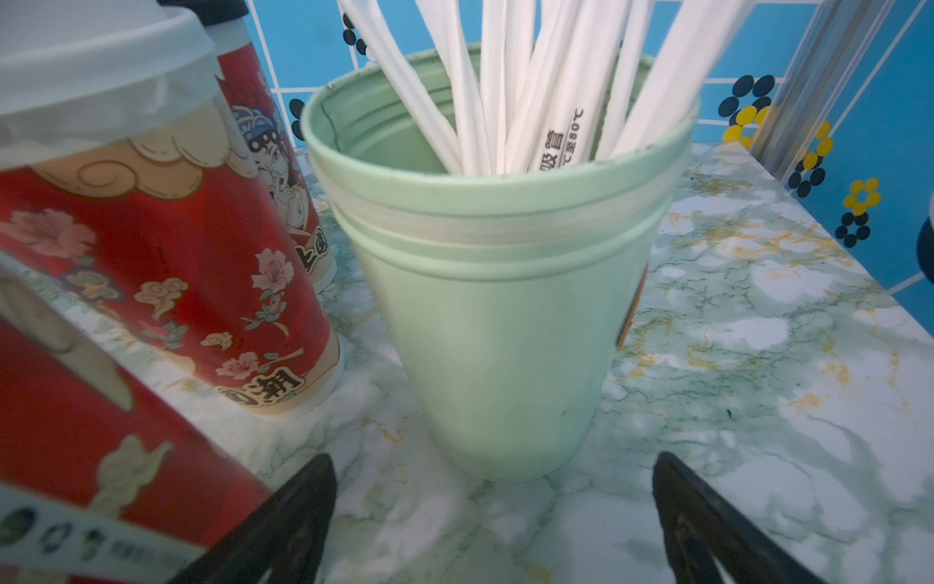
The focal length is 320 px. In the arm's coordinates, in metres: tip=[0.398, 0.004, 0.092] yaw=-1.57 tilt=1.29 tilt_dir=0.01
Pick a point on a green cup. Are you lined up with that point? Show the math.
Green cup: at (504, 264)
Going straight down, the gripper lands at: (490, 538)
Gap right in the image ≈ 0.005 m
Gap up in the image ≈ 0.019 m
Image right, in the arm's axes = (cos(yaw), sin(yaw)) = (cos(-1.57), sin(-1.57)) = (0.001, -1.000)
Image up, in the arm's axes = (-sin(yaw), cos(yaw)) = (1.000, 0.001)
Move = gap right * image right + gap up * image up = 0.005 * (0.001, -1.000) + 0.019 * (1.000, 0.001) = (0.019, -0.005) m
Target = tip + move = (0.398, 0.004) + (0.019, -0.005) = (0.417, -0.001) m
Distance to move = sqrt(0.019^2 + (-0.005)^2) = 0.01965 m
Lined up (within 0.02 m)? 0.01965 < 0.02, so yes
